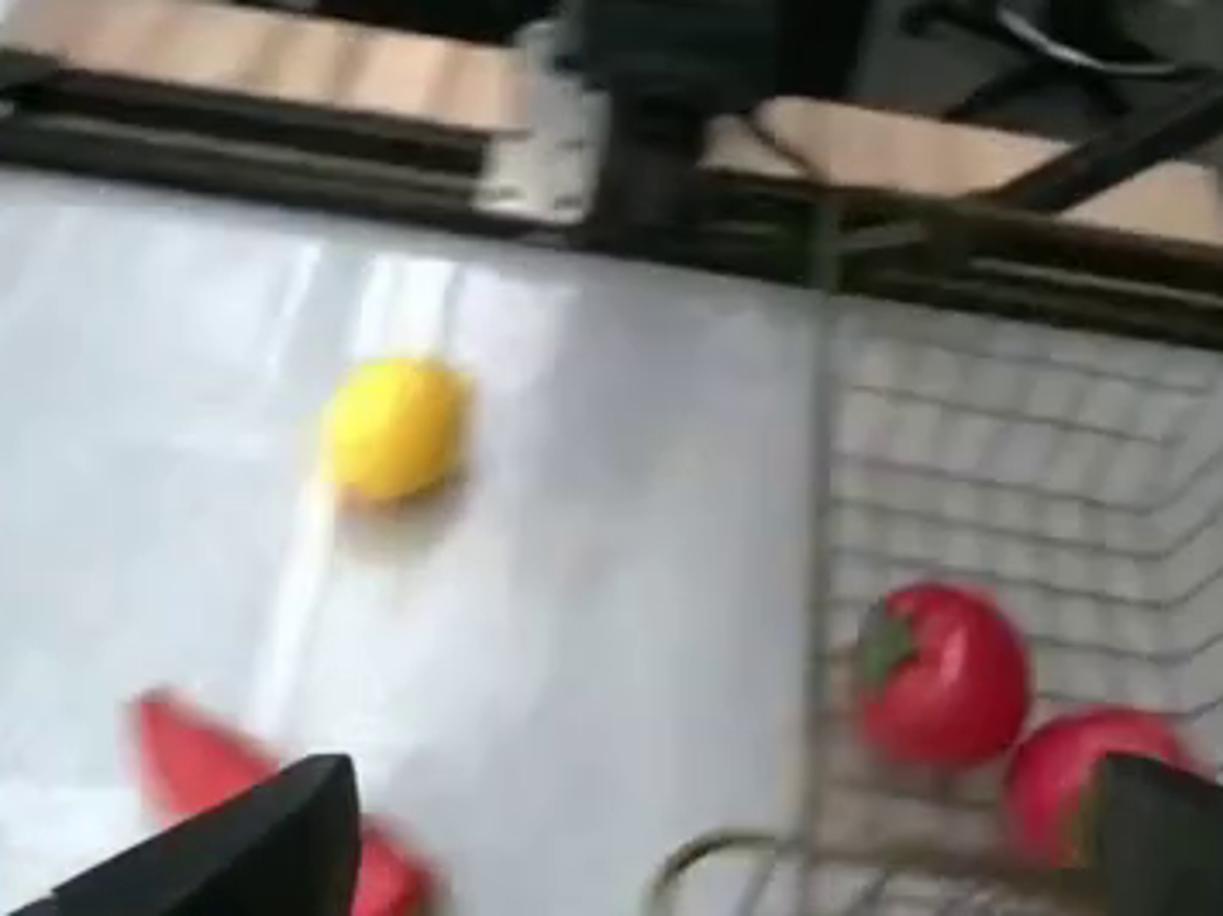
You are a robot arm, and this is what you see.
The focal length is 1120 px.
> How broad is the lemon at (391, 432)?
A) 8.4 centimetres
B) 5.4 centimetres
B) 5.4 centimetres
> Between the red pepper at (208, 762) and the lemon at (391, 432), how far is it?
A) 63.2 centimetres
B) 7.2 centimetres
C) 30.7 centimetres
D) 14.9 centimetres
D) 14.9 centimetres
